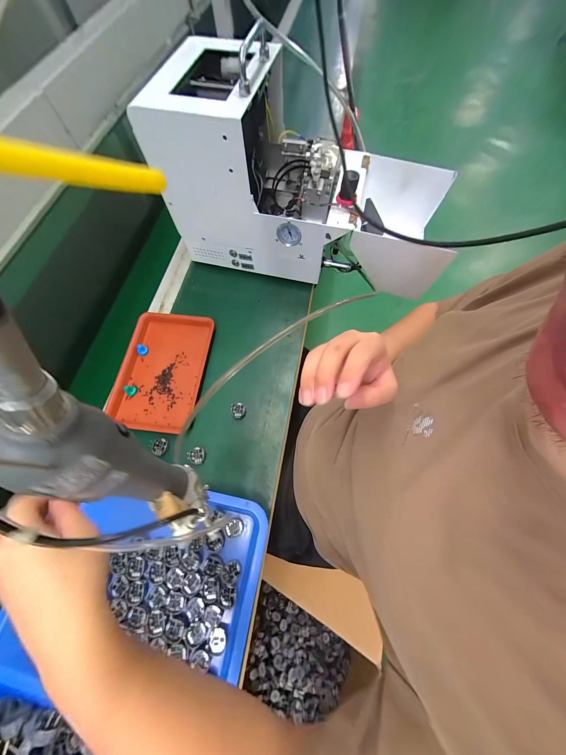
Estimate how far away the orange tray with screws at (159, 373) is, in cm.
47.4
